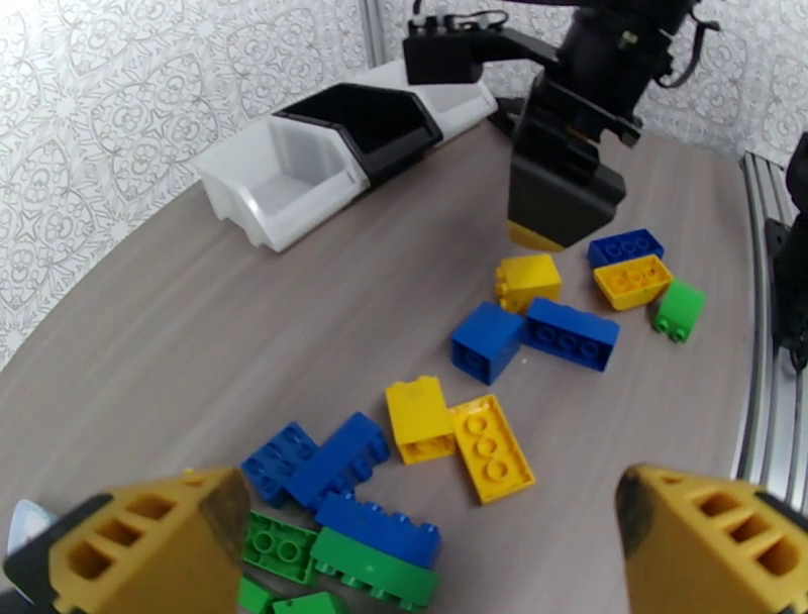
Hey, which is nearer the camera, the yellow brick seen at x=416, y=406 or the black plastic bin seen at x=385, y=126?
the yellow brick
